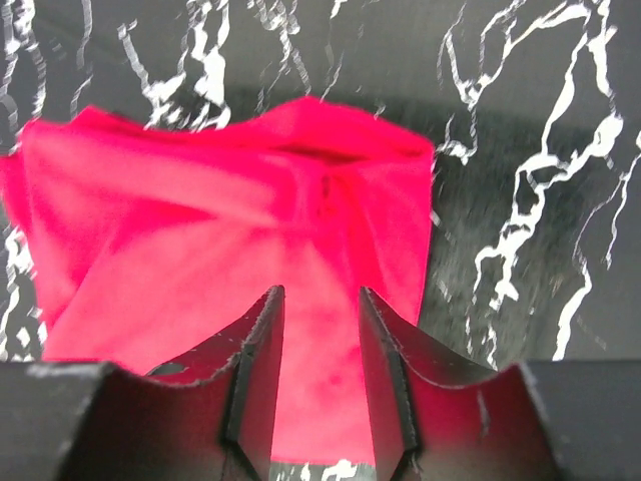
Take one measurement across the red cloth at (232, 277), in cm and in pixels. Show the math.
Real span ≈ 23.0 cm
Edge pixels: (37, 272), (424, 283)
Apparent span = √((424 - 37)² + (283 - 272)²) = 387 px
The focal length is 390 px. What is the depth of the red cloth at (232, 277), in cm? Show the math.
Distance = focal length · real span / apparent span = 390 · 23.0 / 387 = 23.2 cm
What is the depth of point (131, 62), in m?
0.239
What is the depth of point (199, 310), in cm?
22.3
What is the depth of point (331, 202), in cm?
20.0
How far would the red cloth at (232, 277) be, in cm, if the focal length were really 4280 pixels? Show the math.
Distance = focal length · real span / apparent span = 4280 · 23.0 / 387 = 254.4 cm
